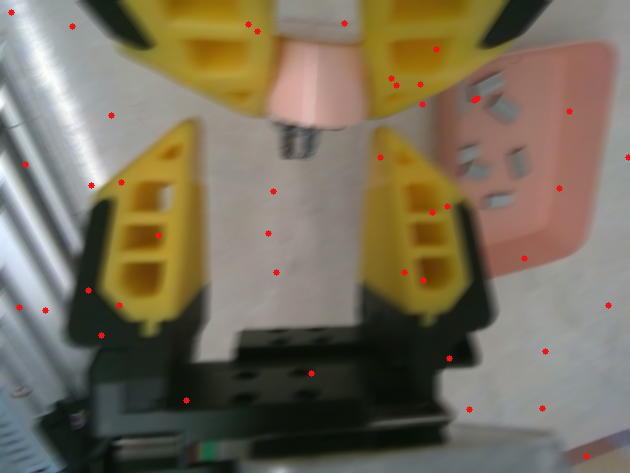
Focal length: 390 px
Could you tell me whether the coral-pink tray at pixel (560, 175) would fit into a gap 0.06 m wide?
no
